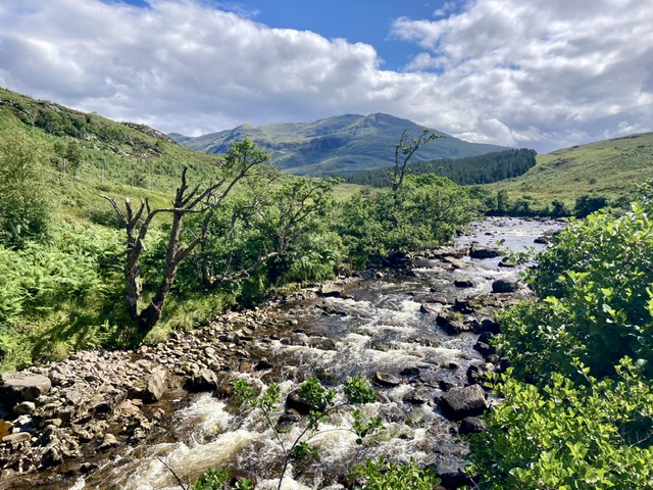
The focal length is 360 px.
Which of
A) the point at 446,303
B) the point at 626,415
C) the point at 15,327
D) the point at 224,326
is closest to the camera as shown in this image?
the point at 626,415

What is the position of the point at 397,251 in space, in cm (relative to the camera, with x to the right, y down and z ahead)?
(989, 92, 5016)

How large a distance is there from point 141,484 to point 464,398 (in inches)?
545

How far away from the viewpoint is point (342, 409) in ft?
55.9

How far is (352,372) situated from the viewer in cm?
2067

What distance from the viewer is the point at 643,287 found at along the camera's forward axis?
755 cm

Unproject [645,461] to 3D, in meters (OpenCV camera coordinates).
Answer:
(4.41, 3.00, 4.98)

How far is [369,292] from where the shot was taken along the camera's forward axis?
3622 centimetres

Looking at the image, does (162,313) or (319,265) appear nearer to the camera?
(162,313)

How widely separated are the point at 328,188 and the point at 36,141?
22879 mm

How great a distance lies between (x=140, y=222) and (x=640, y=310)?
41210 millimetres

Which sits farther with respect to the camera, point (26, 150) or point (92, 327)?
point (26, 150)

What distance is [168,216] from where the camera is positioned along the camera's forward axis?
49812mm

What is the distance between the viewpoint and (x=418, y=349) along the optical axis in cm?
2364

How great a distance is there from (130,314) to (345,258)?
1010 inches

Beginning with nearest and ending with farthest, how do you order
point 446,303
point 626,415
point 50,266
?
point 626,415, point 50,266, point 446,303

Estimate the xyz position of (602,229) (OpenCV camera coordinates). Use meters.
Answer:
(6.98, -0.40, 9.10)

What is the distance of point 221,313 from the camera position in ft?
89.4

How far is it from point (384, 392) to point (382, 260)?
28831 mm

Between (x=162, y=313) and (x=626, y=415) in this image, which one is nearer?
(x=626, y=415)

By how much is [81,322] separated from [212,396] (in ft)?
28.8

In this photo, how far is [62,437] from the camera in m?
13.6

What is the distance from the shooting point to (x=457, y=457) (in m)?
14.0
